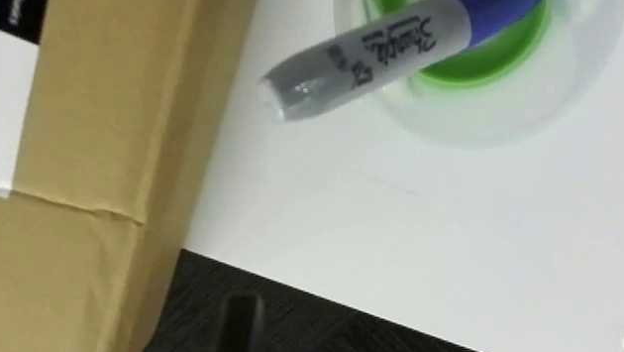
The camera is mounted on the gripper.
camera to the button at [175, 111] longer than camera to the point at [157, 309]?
I can't find the button in this picture.
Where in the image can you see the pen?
[393, 51]
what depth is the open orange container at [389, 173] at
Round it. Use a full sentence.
This photo doesn't show any open orange container.
